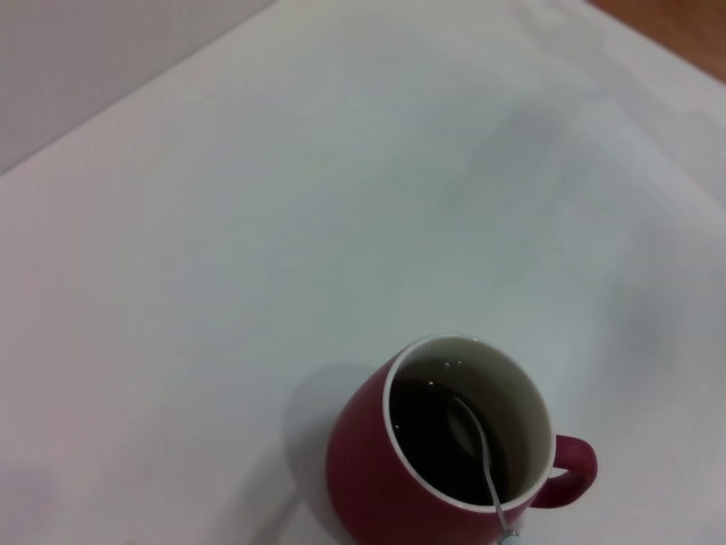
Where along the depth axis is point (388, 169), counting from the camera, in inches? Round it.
About 19 inches.
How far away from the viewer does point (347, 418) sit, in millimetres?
Estimated at 320 millimetres.
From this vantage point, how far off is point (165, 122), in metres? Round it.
It's roughly 0.45 metres from the lens.
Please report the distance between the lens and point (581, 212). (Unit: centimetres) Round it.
Approximately 52 centimetres.
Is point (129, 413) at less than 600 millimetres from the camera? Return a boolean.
true
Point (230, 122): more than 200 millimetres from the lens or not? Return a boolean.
true
